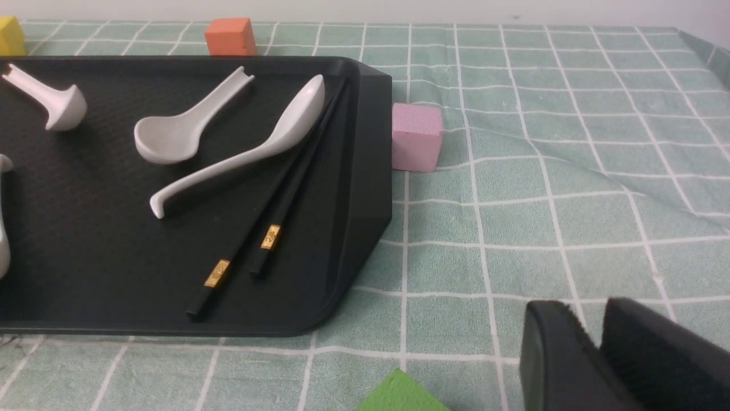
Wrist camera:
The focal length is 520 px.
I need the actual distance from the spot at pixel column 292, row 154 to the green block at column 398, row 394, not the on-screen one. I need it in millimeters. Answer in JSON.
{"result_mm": 206}
